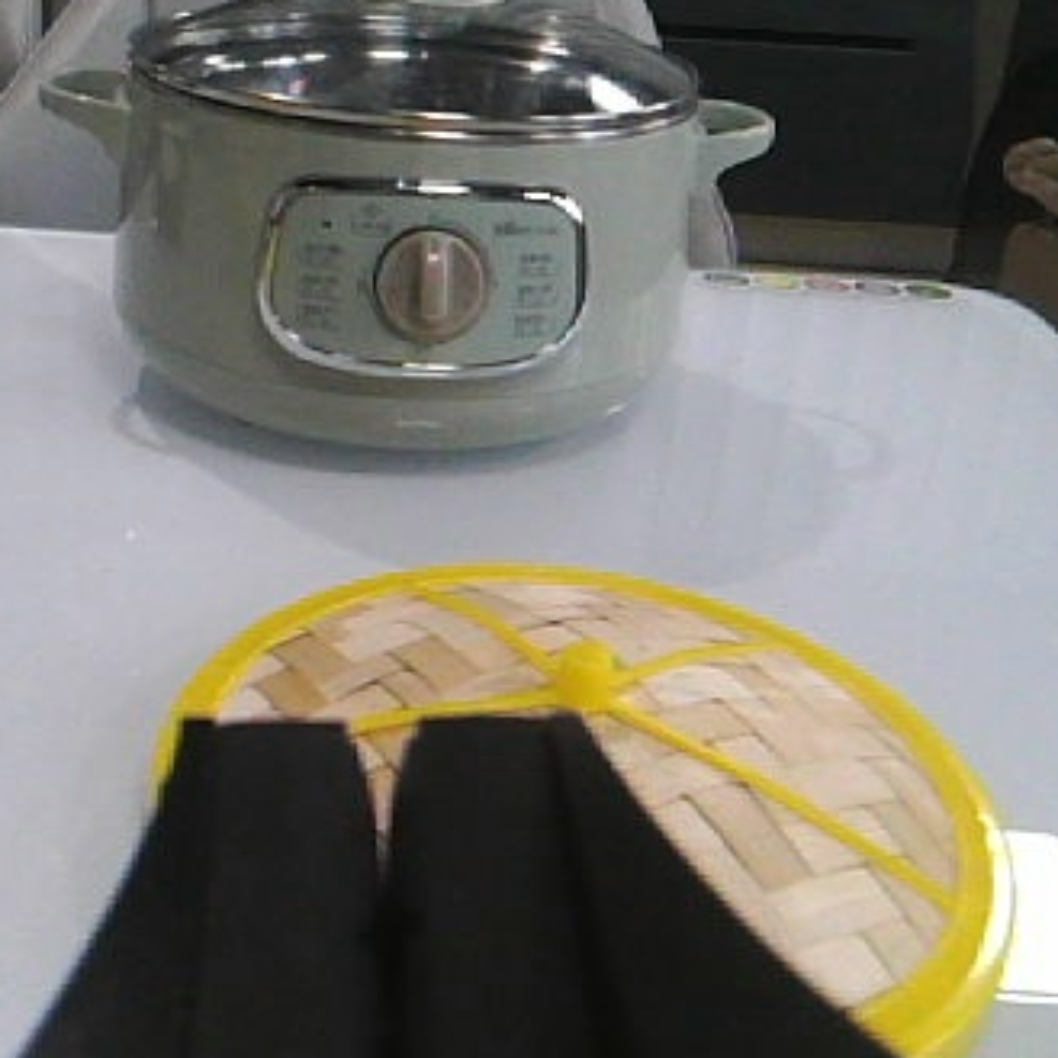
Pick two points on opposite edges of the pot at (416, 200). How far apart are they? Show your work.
True size ~ 25.6 cm
Edges: (133, 334), (693, 73)
Apparent size = sqrt((693 - 133)**2 + (334 - 73)**2) = 618 px
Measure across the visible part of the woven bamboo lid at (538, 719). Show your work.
True size ~ 21.2 cm
Edges: (273, 614), (1008, 907)
Apparent size = sqrt((1008 - 273)**2 + (907 - 614)**2) = 791 px
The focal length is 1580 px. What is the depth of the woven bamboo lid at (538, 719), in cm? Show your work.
Distance = focal length * true size / apparent size = 1580 * 21.2 / 791 = 42.3 cm
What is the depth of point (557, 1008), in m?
0.089
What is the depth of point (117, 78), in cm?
69.4
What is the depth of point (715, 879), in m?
0.358
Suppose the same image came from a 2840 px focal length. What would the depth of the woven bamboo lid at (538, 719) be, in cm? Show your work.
Distance = focal length * true size / apparent size = 2840 * 21.2 / 791 = 76.1 cm
